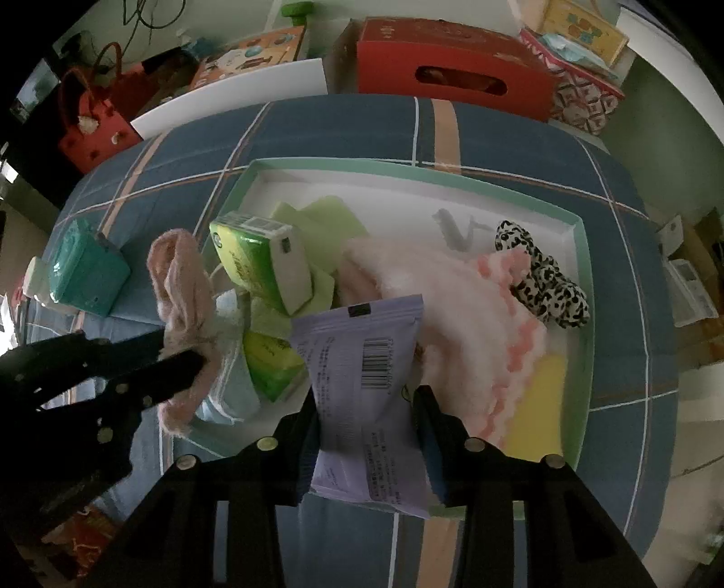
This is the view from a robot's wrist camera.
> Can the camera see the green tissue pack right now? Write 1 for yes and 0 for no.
1
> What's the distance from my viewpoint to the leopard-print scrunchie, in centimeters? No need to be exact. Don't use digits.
Sixteen centimetres.
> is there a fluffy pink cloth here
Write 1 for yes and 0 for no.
1
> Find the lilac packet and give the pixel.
x=362, y=362
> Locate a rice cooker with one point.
Rice cooker not visible.
